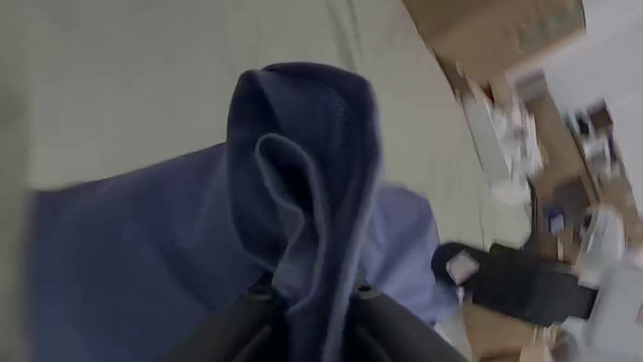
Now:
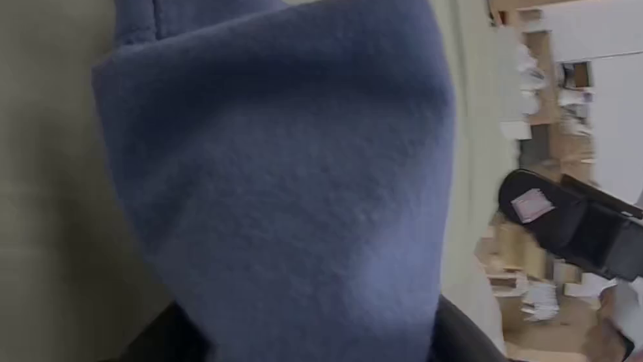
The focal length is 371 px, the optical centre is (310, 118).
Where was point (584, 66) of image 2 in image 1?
[603, 107]
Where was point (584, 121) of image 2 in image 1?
[617, 162]
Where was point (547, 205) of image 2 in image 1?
moved
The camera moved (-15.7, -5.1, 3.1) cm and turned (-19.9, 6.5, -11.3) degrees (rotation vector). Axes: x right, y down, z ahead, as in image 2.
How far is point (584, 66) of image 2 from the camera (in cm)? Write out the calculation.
Same point in image 1: (603, 107)
Lens distortion: too large to triangulate
Depth by eye ≈ 237.4 cm
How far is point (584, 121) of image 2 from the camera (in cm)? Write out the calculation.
Same point in image 1: (617, 162)
Lens distortion: too large to triangulate
Depth by eye ≈ 227.6 cm
